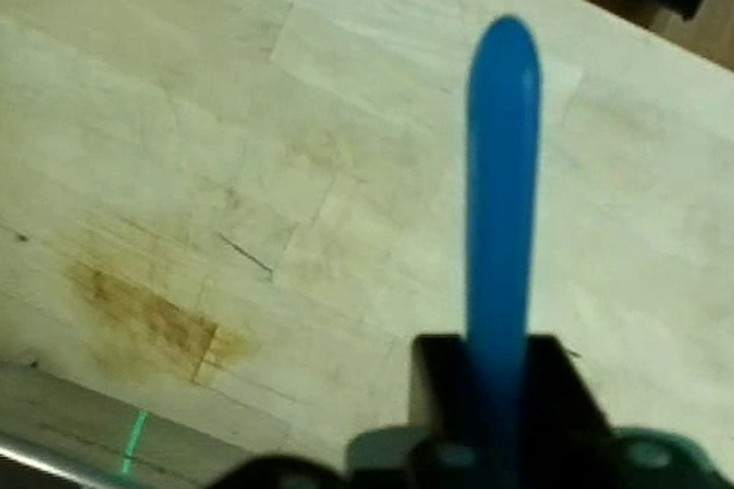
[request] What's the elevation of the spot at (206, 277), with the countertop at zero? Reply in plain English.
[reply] It's 0.0 centimetres up.
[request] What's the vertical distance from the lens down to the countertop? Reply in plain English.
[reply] It's 40.4 centimetres up.
